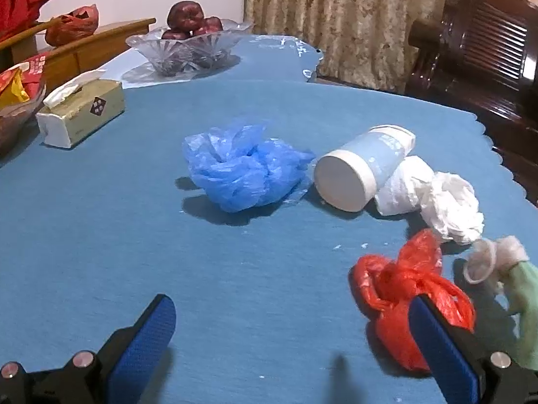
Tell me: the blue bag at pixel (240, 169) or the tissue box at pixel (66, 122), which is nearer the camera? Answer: the blue bag
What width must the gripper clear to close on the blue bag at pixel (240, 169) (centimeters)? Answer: 10.1 cm
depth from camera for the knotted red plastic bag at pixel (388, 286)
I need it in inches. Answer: 7.1 in
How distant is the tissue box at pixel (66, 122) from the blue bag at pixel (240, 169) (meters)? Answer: 0.273 m
